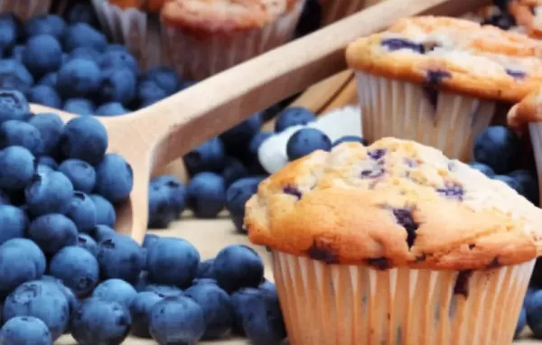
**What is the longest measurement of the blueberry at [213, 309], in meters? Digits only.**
0.017

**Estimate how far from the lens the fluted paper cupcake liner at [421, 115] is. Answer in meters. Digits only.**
0.556

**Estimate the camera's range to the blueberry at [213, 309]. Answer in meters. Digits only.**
0.465

